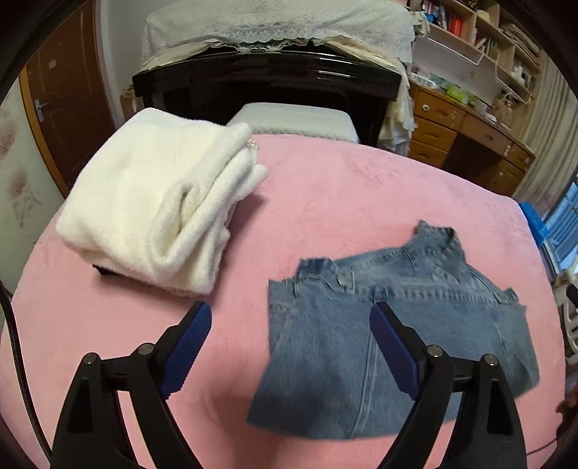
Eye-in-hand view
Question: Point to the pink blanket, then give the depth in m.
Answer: (343, 201), 0.427 m

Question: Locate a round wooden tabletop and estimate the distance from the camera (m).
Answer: The camera can't see the round wooden tabletop from here.

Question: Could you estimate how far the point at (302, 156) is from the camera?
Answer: About 0.513 m.

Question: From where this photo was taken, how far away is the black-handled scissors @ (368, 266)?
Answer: I can't spot any black-handled scissors.

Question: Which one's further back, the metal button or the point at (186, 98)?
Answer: The point at (186, 98).

